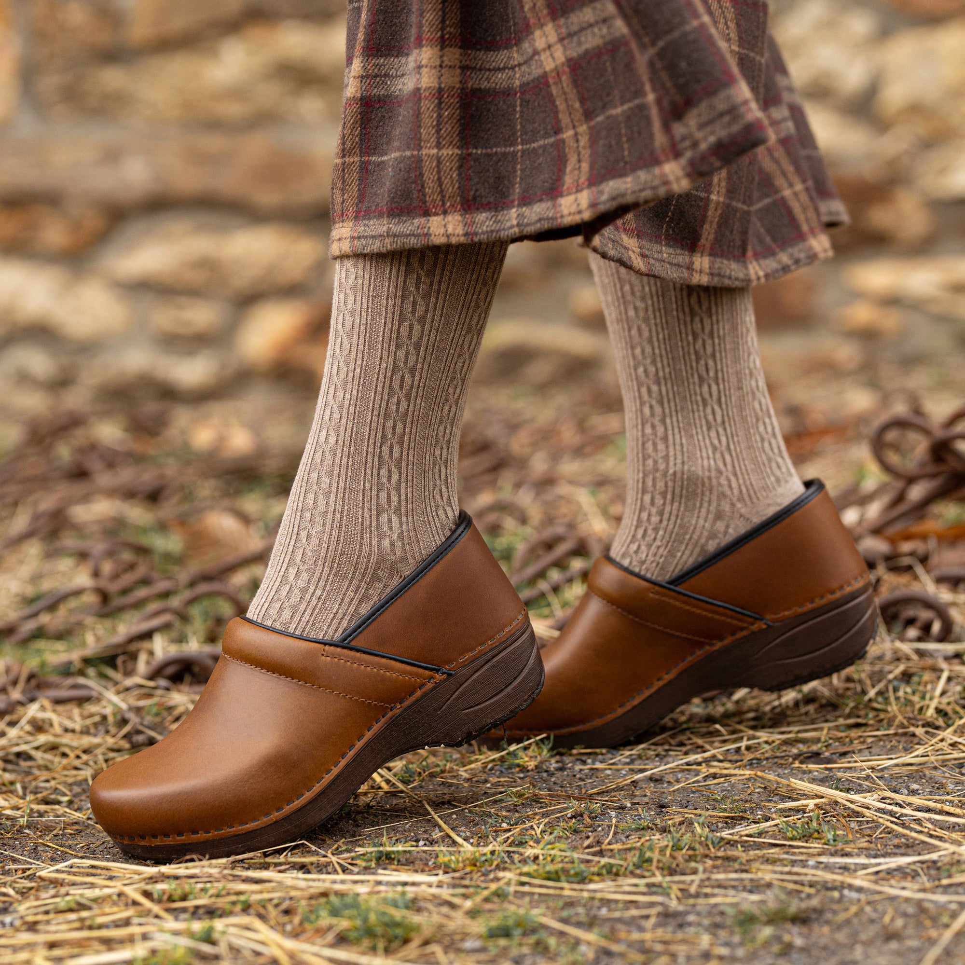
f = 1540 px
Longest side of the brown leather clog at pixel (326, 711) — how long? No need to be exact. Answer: 24 centimeters
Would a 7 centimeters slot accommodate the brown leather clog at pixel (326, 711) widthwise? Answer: No
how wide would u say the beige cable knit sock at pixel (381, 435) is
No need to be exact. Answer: 8 centimeters
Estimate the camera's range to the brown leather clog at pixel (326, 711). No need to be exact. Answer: 80 centimeters
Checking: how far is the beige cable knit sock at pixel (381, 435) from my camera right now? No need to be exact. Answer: 83 centimeters
